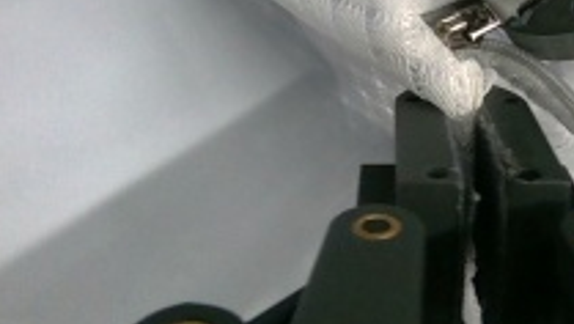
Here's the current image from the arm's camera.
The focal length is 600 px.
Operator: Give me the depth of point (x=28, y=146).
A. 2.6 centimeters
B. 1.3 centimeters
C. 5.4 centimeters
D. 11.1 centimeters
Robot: D. 11.1 centimeters
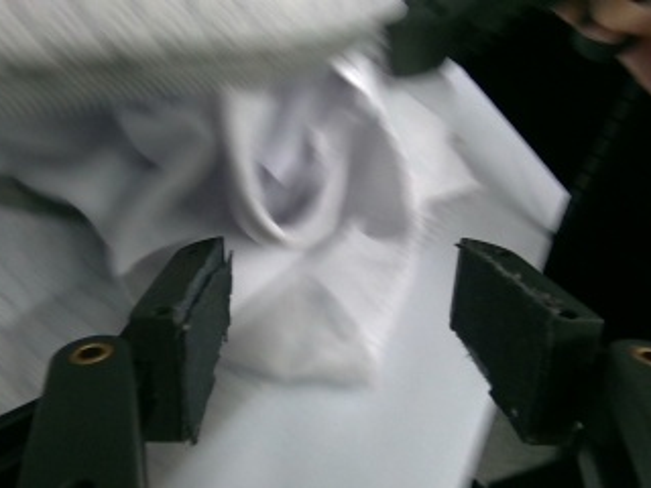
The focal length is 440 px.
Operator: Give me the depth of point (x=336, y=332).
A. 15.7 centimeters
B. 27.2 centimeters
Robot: A. 15.7 centimeters
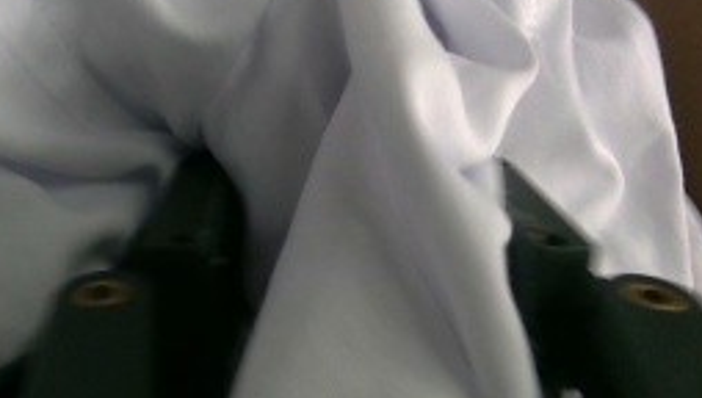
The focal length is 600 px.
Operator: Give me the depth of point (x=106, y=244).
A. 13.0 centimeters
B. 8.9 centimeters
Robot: B. 8.9 centimeters
